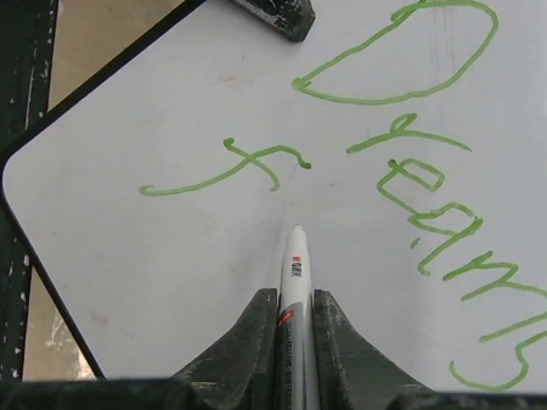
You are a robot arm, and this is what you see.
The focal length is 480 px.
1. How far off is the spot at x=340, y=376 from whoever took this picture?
approx. 0.080 m
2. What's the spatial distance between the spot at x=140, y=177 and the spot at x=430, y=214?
approx. 0.135 m
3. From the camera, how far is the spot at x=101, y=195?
approx. 0.245 m
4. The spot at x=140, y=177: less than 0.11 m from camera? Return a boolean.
false
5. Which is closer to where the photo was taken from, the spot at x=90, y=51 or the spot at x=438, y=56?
the spot at x=438, y=56
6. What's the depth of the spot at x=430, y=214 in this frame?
approx. 0.184 m
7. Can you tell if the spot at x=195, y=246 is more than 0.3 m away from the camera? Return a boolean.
false
